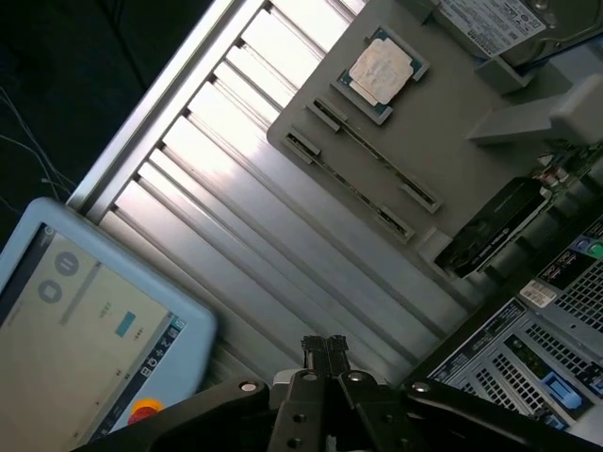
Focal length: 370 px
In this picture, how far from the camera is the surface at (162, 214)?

36.6 cm.

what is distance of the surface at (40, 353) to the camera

36.8 cm.

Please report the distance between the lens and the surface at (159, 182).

36.1 cm.

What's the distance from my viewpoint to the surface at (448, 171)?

33.6 cm.

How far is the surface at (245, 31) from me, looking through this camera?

33.0 cm.

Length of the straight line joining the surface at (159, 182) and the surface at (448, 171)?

27.3 cm.

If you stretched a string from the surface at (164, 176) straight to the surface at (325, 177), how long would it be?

15.6 cm.

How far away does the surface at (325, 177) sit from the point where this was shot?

34.7 cm.

